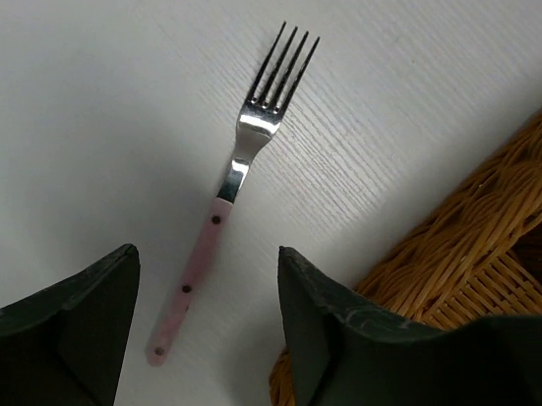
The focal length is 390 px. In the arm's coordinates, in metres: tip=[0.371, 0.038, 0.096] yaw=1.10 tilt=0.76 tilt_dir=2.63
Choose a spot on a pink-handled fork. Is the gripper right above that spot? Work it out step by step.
Pink-handled fork: pixel (228, 206)
Where the gripper would land: (208, 220)
Offset right in the image ≈ 0.012 m
Offset up in the image ≈ 0.008 m
Image right, in the arm's axes = (cos(yaw), sin(yaw)) = (cos(1.10), sin(1.10)) = (0.454, 0.891)
Image up, in the arm's axes = (-sin(yaw), cos(yaw)) = (-0.891, 0.454)
Move = offset right × image right + offset up × image up = 0.012 × (0.454, 0.891) + 0.008 × (-0.891, 0.454) = (-0.002, 0.014) m
New position = tip + move = (0.371, 0.038) + (-0.002, 0.014) = (0.369, 0.052) m
Length of the move = √((-0.002)² + 0.014²) = 0.014 m
Lined up (within 0.02 m)? 0.014 < 0.02, so yes
